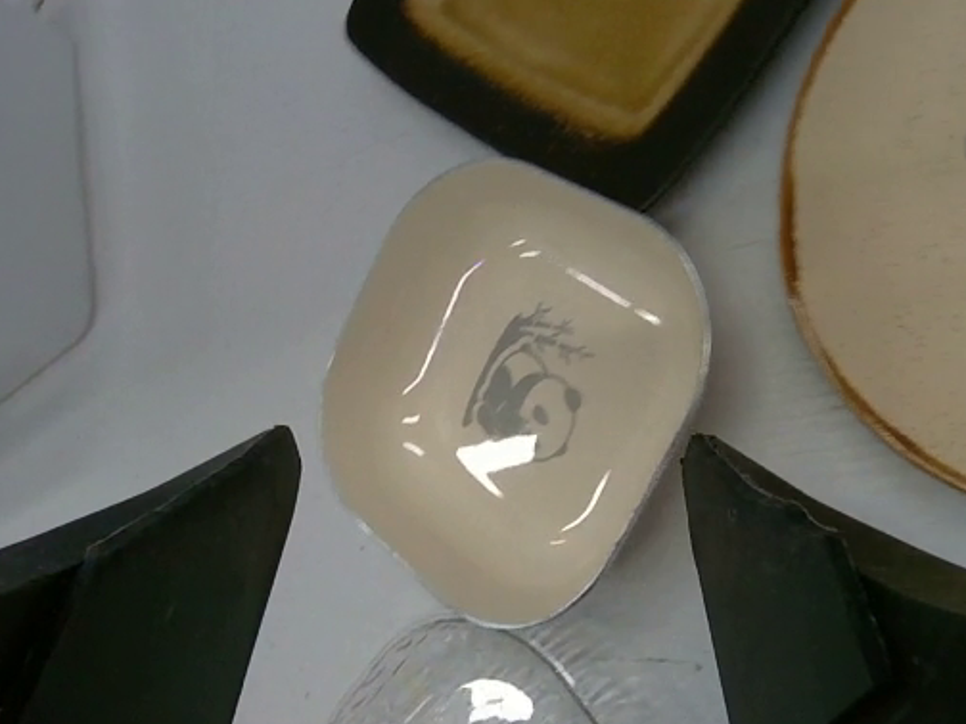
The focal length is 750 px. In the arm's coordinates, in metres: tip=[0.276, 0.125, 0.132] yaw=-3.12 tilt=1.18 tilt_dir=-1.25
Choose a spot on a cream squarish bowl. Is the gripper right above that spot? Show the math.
Cream squarish bowl: pixel (512, 387)
Spot straight below the gripper: (671, 476)
Offset right in the image ≈ -0.075 m
Offset up in the image ≈ 0.037 m
Image right, in the arm's axes = (cos(yaw), sin(yaw)) = (cos(-3.12), sin(-3.12)) = (-1.000, -0.022)
Image up, in the arm's axes = (-sin(yaw), cos(yaw)) = (0.022, -1.000)
Move = offset right * image right + offset up * image up = -0.075 * (-1.000, -0.022) + 0.037 * (0.022, -1.000) = (0.076, -0.035) m
Goal = tip + move = (0.276, 0.125) + (0.076, -0.035) = (0.352, 0.090) m
Length of the move = sqrt(0.076^2 + (-0.035)^2) = 0.084 m
Lined up (within 0.02 m)? 0.084 >= 0.02, so no
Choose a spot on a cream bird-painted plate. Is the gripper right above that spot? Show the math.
Cream bird-painted plate: pixel (961, 165)
Spot straight below the gripper: (671, 476)
Offset right in the image ≈ 0.081 m
Offset up in the image ≈ 0.083 m
Image right, in the arm's axes = (cos(yaw), sin(yaw)) = (cos(-3.12), sin(-3.12)) = (-1.000, -0.022)
Image up, in the arm's axes = (-sin(yaw), cos(yaw)) = (0.022, -1.000)
Move = offset right * image right + offset up * image up = 0.081 * (-1.000, -0.022) + 0.083 * (0.022, -1.000) = (-0.079, -0.085) m
Goal = tip + move = (0.276, 0.125) + (-0.079, -0.085) = (0.197, 0.040) m
Length of the move = sqrt((-0.079)^2 + (-0.085)^2) = 0.116 m
Lined up (within 0.02 m)? 0.116 >= 0.02, so no
